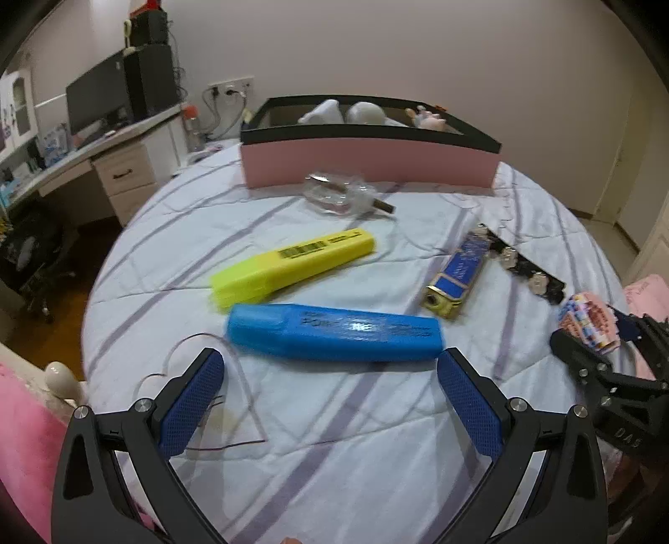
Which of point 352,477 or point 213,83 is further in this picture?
point 213,83

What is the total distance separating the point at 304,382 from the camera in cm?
10.3

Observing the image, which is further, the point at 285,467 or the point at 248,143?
the point at 248,143

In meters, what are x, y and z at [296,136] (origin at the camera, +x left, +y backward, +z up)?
(0.027, -0.200, 0.121)

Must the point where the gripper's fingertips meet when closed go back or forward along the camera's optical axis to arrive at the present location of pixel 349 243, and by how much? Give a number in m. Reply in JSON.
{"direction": "forward", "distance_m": 0.023}

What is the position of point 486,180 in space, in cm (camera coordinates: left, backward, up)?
(-18.3, -24.0, 11.0)

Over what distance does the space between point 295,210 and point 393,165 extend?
10.9cm

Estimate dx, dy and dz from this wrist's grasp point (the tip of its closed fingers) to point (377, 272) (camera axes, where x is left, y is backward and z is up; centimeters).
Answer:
(-2.9, -2.0, 3.7)

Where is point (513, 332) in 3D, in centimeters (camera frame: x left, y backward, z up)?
(-10.7, -11.8, -3.3)

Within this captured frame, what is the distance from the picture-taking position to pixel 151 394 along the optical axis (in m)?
0.092

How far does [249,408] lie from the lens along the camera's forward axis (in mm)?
94

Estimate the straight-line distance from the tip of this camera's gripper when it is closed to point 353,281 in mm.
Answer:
37

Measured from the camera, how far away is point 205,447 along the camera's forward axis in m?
0.079

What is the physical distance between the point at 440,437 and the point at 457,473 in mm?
19

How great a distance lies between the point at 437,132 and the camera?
0.203 m

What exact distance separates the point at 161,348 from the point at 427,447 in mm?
133

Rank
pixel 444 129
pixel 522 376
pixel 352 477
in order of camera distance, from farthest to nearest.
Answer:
1. pixel 444 129
2. pixel 522 376
3. pixel 352 477

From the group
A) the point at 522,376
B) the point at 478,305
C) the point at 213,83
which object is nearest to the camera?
the point at 522,376

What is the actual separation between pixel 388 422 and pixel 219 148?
126.4 centimetres

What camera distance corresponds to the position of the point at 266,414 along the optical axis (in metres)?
0.092

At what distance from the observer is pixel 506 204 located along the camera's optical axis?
218 mm

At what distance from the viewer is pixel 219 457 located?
0.253ft

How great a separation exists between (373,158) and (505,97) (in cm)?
168.8

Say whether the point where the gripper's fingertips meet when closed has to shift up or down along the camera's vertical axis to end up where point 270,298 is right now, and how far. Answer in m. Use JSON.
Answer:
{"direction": "up", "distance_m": 0.022}

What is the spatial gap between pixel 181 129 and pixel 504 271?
137.3 cm

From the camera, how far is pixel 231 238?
0.562 ft

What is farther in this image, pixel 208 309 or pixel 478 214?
pixel 478 214
